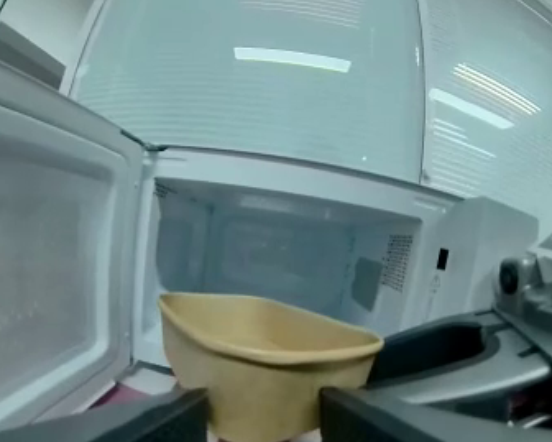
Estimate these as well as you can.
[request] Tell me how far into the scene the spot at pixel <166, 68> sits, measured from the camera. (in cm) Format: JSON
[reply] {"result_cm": 65.3}
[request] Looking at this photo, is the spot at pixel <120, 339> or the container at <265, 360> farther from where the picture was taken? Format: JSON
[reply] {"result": "spot at pixel <120, 339>"}
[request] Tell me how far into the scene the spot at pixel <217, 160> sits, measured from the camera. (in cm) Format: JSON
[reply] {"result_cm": 24.3}
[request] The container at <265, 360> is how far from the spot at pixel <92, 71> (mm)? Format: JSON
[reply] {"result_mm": 983}
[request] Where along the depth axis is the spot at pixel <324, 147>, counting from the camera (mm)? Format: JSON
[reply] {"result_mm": 645}
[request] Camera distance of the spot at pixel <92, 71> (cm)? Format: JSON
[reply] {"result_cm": 65.1}
